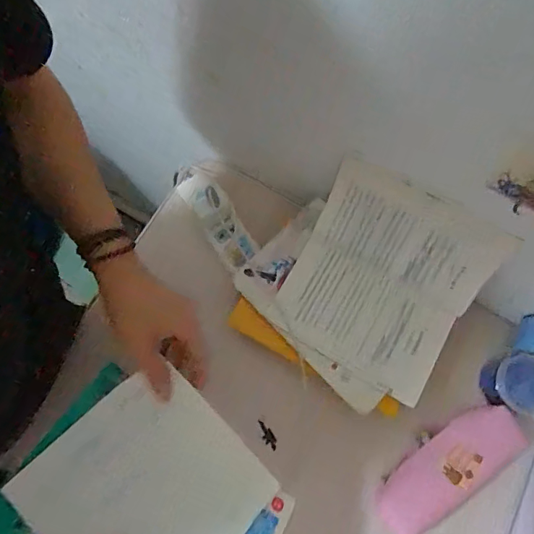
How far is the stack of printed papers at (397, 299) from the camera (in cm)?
51.5
